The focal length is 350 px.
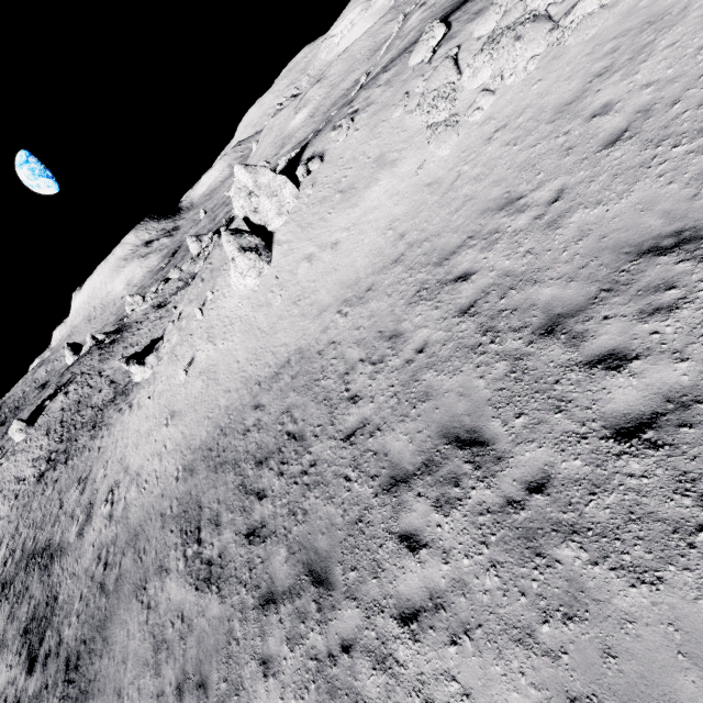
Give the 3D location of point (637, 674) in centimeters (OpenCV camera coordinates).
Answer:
(266, 301, 327)

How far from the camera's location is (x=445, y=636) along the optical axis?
15.8ft

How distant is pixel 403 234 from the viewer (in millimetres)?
11797

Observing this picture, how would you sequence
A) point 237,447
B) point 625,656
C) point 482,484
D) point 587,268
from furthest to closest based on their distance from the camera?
point 237,447 > point 587,268 > point 482,484 > point 625,656

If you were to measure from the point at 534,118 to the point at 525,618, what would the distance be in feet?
35.0

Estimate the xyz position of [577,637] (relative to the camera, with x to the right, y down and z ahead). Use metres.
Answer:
(2.40, 3.04, 3.74)

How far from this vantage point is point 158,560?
12.6 metres

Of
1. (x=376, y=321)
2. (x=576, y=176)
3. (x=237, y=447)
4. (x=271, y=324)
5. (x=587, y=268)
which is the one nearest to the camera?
(x=587, y=268)

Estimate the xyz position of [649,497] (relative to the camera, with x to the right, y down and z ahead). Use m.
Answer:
(3.29, 1.60, 3.88)

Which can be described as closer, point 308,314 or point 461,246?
point 461,246

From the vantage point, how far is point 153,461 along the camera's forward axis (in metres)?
17.8

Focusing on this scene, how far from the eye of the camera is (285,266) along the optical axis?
1728cm

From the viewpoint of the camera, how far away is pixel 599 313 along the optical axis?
543 centimetres

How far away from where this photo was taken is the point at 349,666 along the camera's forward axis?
5.68 m

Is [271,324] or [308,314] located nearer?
[308,314]

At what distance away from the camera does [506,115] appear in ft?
32.8

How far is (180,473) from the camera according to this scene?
15336mm

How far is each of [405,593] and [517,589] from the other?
1.91 metres

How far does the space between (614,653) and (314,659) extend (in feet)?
16.2

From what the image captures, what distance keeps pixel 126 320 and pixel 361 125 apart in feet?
167

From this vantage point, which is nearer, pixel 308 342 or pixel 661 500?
pixel 661 500

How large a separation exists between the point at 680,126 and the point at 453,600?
831 centimetres

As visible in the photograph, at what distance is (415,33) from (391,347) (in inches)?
873
